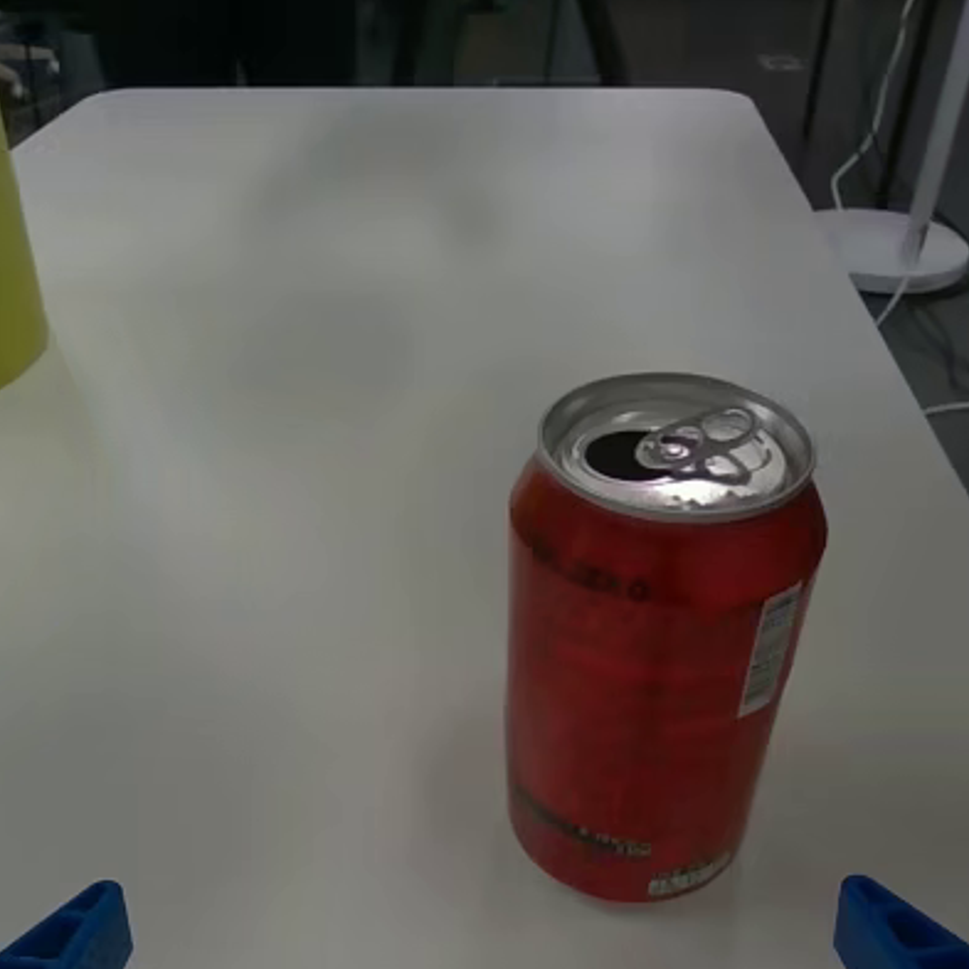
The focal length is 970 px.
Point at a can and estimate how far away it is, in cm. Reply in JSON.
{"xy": [664, 573], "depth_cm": 18.3}
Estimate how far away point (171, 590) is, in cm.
35.7
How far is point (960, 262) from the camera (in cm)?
235.4
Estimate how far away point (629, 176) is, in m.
0.698
